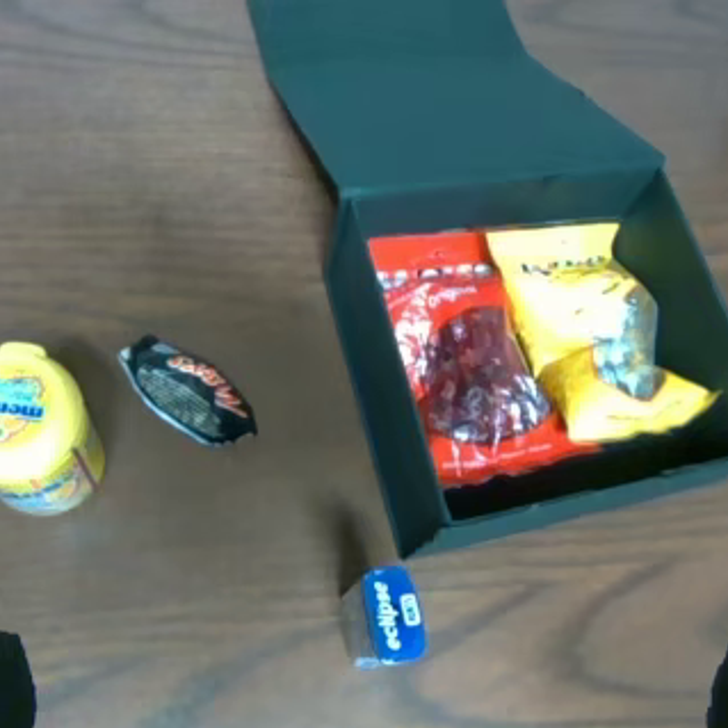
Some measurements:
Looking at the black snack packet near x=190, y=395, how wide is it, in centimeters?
around 3.8 cm
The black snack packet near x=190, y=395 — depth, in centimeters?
around 39.6 cm
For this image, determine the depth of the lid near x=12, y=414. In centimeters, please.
around 30.0 cm
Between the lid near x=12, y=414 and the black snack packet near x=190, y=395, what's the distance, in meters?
around 0.109 m
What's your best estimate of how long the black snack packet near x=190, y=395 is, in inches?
around 3.1 in
